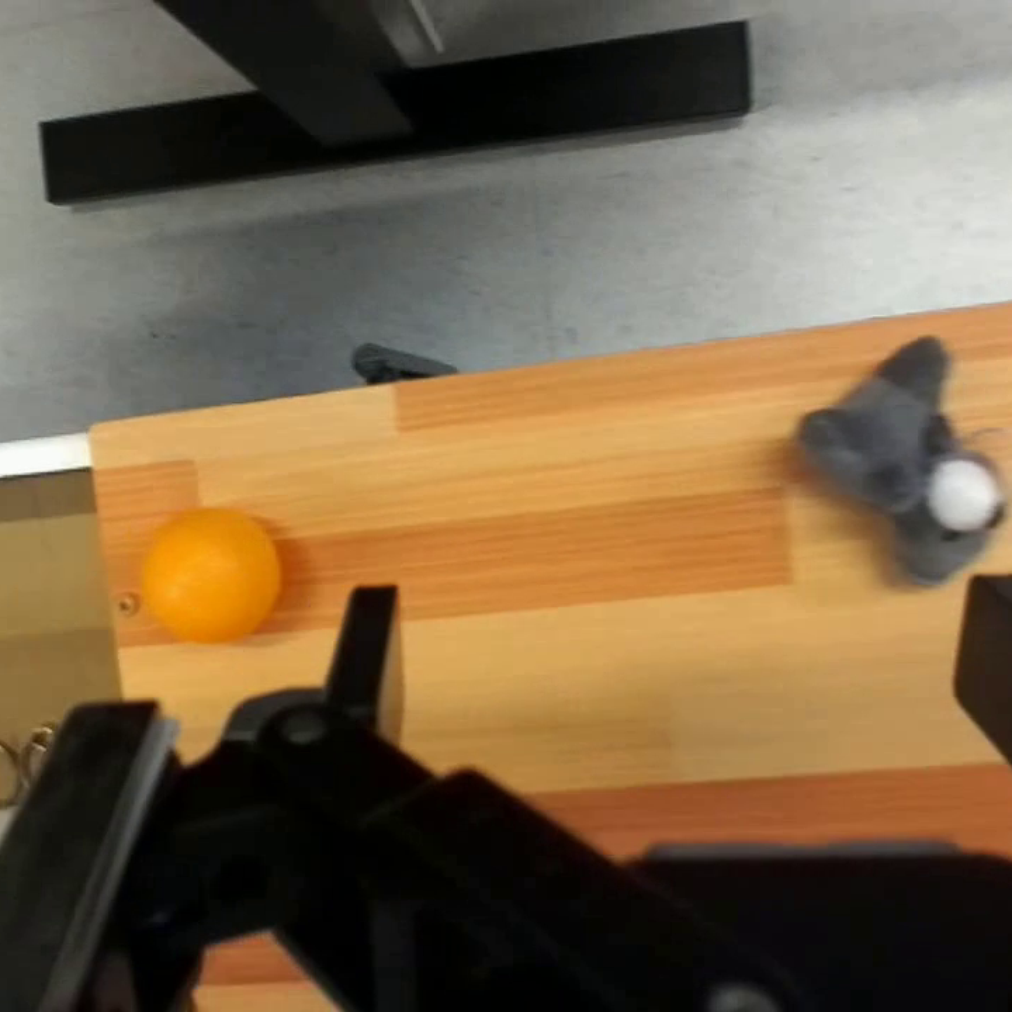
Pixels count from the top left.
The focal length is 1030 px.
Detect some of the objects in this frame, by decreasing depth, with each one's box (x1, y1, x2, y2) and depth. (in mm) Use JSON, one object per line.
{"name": "black metal stand", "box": [39, 0, 752, 205], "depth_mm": 722}
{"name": "black metal stand", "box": [351, 343, 458, 385], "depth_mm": 473}
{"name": "orange ball", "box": [141, 509, 281, 642], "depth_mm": 321}
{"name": "gray plush toy", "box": [798, 336, 1005, 585], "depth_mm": 276}

